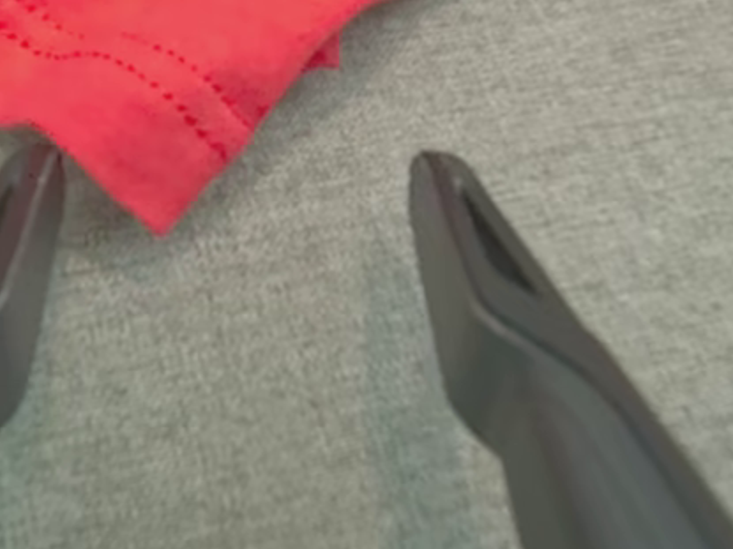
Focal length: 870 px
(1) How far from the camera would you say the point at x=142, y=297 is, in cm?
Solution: Around 11.1 centimetres.
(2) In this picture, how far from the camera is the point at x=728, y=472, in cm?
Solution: Approximately 12.7 centimetres.
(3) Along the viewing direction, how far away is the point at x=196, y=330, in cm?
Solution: Depth: 11.2 centimetres.
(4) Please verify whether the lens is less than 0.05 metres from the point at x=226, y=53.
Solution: No
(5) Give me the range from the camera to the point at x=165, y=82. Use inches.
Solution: Estimated at 4.0 inches.
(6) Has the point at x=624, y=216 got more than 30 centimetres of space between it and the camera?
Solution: No
